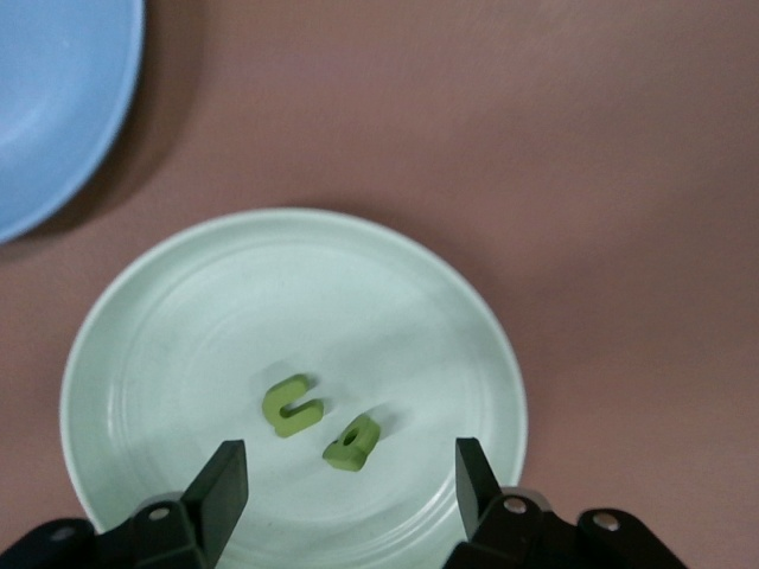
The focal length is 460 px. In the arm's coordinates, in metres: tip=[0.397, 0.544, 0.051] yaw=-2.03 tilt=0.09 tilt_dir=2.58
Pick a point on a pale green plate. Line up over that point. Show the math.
Pale green plate: at (153, 356)
Where the gripper would land: (358, 390)
Error right in the picture ≈ -0.092 m
Error up in the picture ≈ 0.020 m
Picture right, in the arm's axes = (cos(yaw), sin(yaw)) = (cos(-2.03), sin(-2.03)) = (-0.443, -0.896)
Picture up, in the arm's axes = (-sin(yaw), cos(yaw)) = (0.896, -0.443)
Move = error right × picture right + error up × picture up = -0.092 × (-0.443, -0.896) + 0.020 × (0.896, -0.443) = (0.059, 0.074) m
New position = tip + move = (0.397, 0.544) + (0.059, 0.074) = (0.456, 0.618) m
Distance to move = √(0.059² + 0.074²) = 0.095 m
Already lined up (within 0.02 m)? 0.095 ≥ 0.02, so no
